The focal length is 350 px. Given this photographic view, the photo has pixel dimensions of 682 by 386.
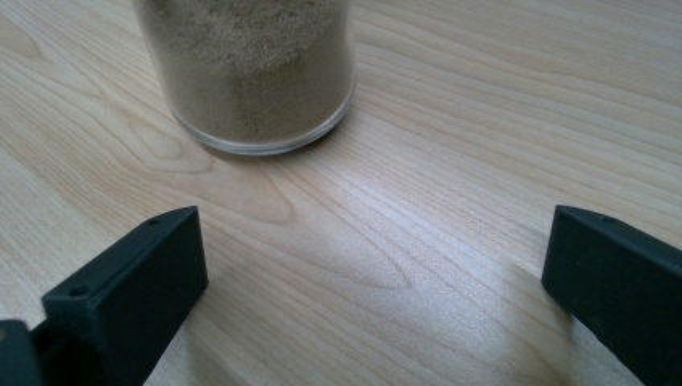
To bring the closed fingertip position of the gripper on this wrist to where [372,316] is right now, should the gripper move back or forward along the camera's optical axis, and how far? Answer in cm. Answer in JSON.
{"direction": "forward", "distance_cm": 2.8}

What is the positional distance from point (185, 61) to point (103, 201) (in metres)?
0.09

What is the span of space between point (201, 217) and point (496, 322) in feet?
0.45

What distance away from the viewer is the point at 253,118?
161 mm

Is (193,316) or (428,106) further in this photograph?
(428,106)

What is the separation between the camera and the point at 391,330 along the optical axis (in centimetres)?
13.7

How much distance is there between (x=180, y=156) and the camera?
18.8 centimetres

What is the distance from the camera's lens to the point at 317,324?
0.14m

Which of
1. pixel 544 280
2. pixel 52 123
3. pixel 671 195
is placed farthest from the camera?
pixel 52 123

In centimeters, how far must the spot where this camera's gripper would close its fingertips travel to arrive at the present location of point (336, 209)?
5.6

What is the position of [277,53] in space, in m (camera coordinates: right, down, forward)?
(-0.025, -0.057, 0.140)

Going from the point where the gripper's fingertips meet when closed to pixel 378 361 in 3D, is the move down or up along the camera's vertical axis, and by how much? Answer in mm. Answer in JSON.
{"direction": "down", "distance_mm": 54}

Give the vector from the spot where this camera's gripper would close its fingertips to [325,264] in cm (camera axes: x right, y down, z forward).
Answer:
(-1.5, 2.2, 4.1)

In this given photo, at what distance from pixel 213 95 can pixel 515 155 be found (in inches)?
6.00

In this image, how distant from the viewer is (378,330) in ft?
0.45

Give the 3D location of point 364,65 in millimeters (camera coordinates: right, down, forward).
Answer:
(16, -84, 226)

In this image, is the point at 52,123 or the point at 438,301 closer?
the point at 438,301

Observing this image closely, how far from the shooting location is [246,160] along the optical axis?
0.611ft

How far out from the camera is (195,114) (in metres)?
0.17

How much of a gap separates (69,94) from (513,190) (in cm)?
26.7

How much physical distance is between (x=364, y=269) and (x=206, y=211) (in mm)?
81

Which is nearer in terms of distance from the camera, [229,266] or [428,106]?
[229,266]

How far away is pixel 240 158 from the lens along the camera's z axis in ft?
0.61

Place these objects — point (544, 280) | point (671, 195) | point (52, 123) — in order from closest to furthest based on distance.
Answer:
point (544, 280) < point (671, 195) < point (52, 123)

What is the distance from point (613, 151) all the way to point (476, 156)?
7.2cm

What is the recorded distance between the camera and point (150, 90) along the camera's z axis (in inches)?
8.60

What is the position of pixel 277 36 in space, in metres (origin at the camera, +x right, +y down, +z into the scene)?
(-0.024, -0.062, 0.135)
